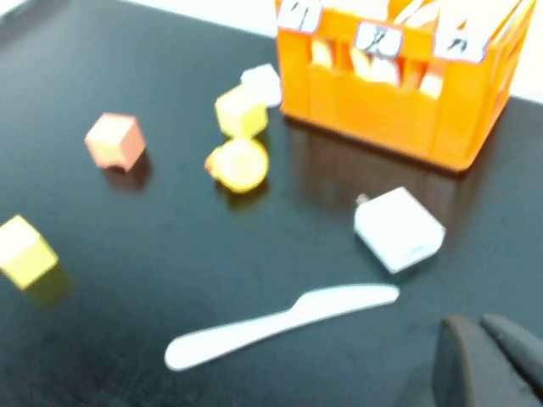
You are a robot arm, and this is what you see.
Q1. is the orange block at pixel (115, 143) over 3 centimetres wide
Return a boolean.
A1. True

